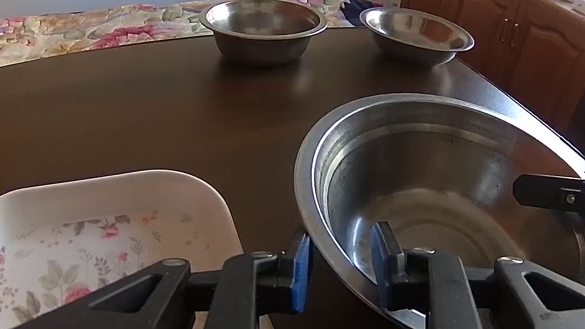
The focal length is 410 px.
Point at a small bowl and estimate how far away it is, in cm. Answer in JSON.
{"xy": [271, 44], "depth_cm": 35.5}
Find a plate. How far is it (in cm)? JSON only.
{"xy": [46, 246], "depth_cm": 16.3}
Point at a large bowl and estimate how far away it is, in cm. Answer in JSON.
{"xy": [427, 166], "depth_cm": 23.1}
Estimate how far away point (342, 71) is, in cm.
40.3
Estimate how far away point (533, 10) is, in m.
1.296
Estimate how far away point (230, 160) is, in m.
0.265
